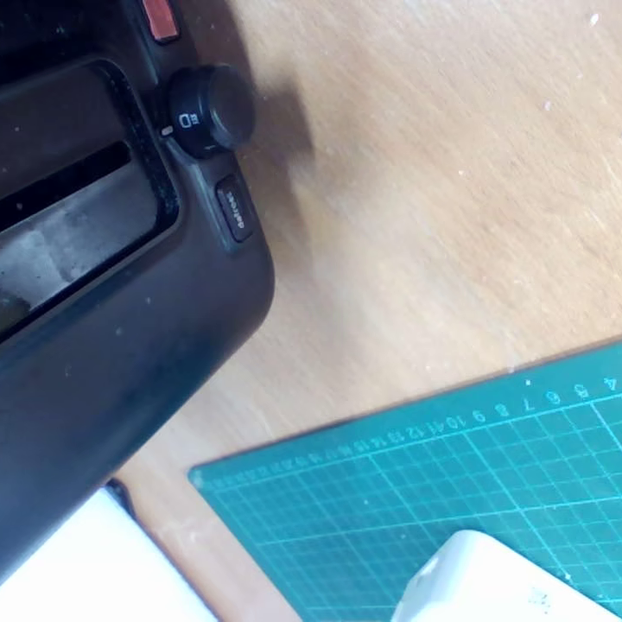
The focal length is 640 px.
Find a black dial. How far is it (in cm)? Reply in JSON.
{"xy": [210, 89], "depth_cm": 27.6}
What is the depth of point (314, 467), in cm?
47.4
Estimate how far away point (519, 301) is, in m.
0.32
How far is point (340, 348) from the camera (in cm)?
40.2
